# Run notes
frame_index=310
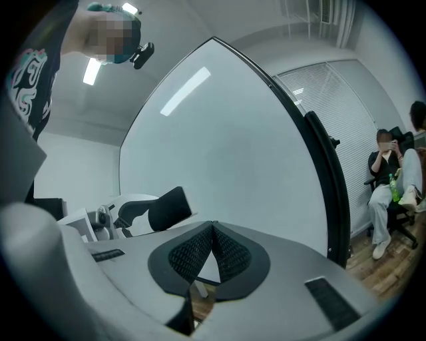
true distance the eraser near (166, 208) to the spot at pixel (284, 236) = 20 cm
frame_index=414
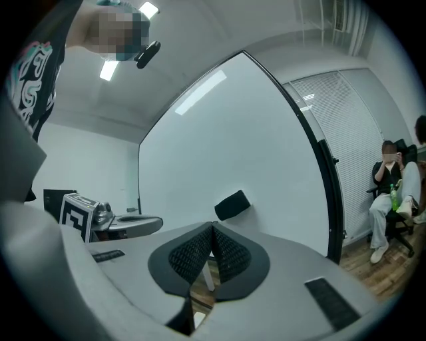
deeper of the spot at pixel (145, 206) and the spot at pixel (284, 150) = The spot at pixel (145, 206)
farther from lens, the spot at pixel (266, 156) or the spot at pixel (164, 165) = The spot at pixel (164, 165)
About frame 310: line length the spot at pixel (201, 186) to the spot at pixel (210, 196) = 3 cm
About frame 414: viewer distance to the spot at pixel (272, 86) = 24 cm
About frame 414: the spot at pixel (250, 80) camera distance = 29 cm
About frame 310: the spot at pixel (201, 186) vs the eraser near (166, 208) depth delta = 6 cm
